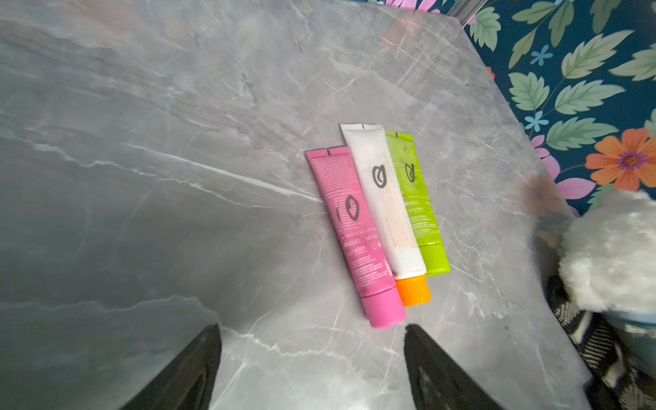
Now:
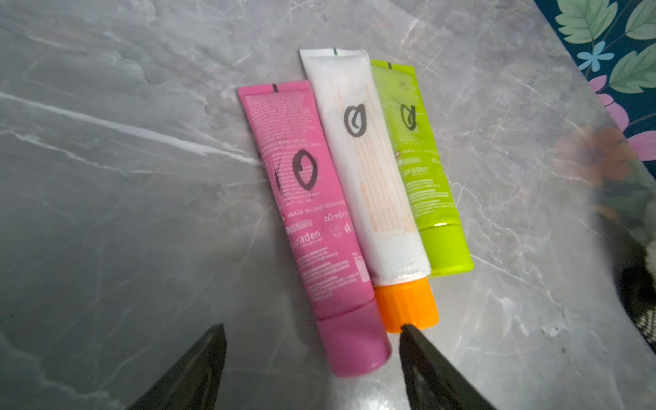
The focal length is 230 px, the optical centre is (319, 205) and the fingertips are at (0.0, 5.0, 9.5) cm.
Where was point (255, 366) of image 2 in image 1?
[326, 325]
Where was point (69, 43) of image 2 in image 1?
[209, 124]
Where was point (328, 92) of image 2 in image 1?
[361, 156]
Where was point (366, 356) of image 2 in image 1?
[392, 317]
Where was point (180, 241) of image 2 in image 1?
[281, 249]
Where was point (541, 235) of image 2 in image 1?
[494, 252]
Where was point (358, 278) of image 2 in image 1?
[388, 273]
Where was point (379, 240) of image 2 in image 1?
[397, 252]
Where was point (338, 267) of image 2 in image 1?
[376, 267]
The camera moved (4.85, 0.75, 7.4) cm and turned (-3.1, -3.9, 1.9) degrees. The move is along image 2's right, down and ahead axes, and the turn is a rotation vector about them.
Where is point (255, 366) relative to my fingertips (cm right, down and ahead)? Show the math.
Match in image 1: (326, 325)
Lens distortion: small
Without the rotation = (326, 325) rotated by (3.1, 3.9, -1.9) degrees = (345, 310)
Shift in x = 345 − 255 = 90 px
Pixels from centre = 345 − 319 = 26 px
Depth = (focal length × move right − pixels from centre × move ahead) / shift = (230 × 4.85 − 26 × 7.4) / 90 = (1115.5 − 192.4) / 90 = 923.1 / 90 = 10.3 cm
Right of the camera ≈ -2.9 cm
Down from the camera ≈ 6.8 cm
Offset = (right, down, depth) − fingertips = (-2.9, 6.8, 10.3) − (0.0, 5.0, 9.5) = (-2.9, 1.8, 0.8) cm
Would the fingertips close on that exact spot? no
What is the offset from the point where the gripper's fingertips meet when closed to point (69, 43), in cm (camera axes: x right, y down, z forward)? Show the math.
Match in image 1: (209, 124)
Lens distortion: small
Without the rotation = (209, 124) rotated by (3.1, 3.9, -1.9) degrees = (223, 116)
Shift in x = 223 − 69 = 154 px
Pixels from centre = 223 − 319 = -96 px
Depth = (focal length × move right − pixels from centre × move ahead) / shift = (230 × 4.85 − (-96) × 7.4) / 154 = (1115.5 − (-710.4)) / 154 = 1825.9 / 154 = 11.9 cm
Right of the camera ≈ -13.0 cm
Down from the camera ≈ -7.9 cm
Offset = (right, down, depth) − fingertips = (-13.0, -7.9, 11.9) − (0.0, 5.0, 9.5) = (-13.0, -12.9, 2.4) cm
Would the fingertips close on that exact spot? no
